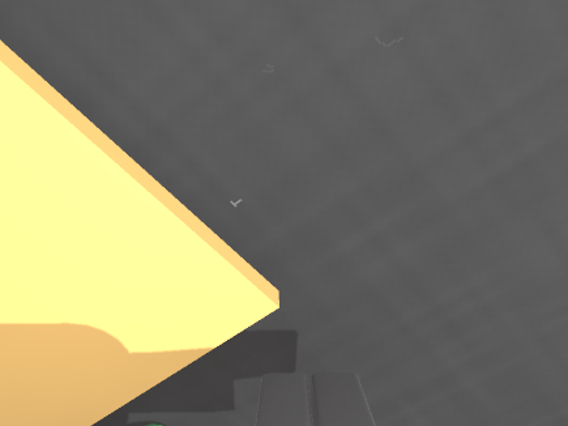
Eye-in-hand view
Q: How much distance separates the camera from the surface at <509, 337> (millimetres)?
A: Maybe 123 mm.
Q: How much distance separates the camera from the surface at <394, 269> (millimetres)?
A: Maybe 112 mm.
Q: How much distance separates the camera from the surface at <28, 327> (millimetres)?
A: Maybe 110 mm.
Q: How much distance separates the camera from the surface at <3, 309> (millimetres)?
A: Maybe 107 mm.
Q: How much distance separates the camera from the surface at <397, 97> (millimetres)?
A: Maybe 92 mm.
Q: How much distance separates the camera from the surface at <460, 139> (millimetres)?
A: Maybe 97 mm.
